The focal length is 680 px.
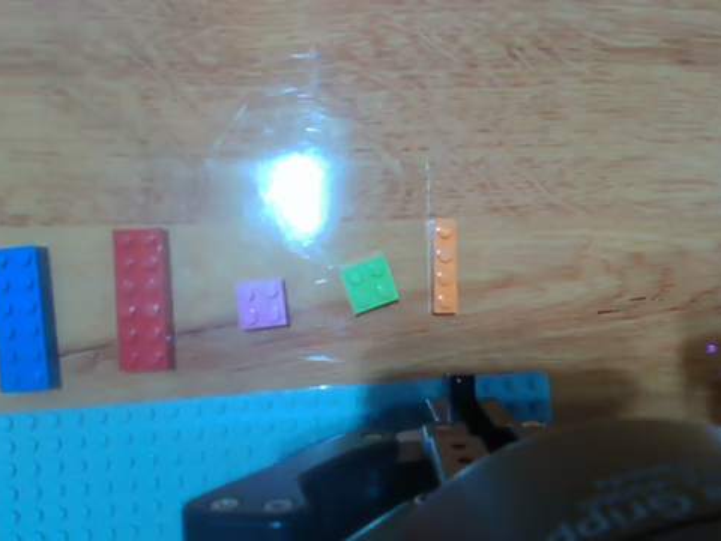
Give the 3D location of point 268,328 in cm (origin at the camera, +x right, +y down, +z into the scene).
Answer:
(-3.2, 2.0, 23.5)

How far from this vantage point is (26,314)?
227 mm

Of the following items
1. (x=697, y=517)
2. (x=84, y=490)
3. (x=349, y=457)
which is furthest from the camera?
(x=84, y=490)

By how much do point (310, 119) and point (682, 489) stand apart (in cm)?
18.6

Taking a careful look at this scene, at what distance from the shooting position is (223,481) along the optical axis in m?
0.233

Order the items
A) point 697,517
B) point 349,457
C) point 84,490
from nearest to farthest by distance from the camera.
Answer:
point 697,517 < point 349,457 < point 84,490

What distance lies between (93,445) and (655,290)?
0.667 ft

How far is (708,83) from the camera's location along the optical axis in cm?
24.5

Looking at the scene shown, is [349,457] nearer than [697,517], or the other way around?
[697,517]

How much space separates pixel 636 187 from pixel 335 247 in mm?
109

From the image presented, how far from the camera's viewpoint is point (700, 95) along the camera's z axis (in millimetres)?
244

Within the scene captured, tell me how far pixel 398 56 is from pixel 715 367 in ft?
0.516

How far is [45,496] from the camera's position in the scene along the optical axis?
232mm

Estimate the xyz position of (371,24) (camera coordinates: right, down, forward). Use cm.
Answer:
(0.4, -8.7, 24.1)

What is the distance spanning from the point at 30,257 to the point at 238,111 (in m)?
0.085

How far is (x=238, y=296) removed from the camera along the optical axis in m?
0.229

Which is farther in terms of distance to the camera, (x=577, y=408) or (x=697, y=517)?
(x=577, y=408)

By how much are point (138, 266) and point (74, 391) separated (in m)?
0.050

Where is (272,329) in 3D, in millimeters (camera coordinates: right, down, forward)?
(-31, 21, 238)

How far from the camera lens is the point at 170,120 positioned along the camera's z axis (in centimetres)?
23.9

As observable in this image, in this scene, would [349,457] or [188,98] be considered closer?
[349,457]

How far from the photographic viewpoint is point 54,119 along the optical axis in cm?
23.8

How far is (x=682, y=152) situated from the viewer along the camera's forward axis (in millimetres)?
244
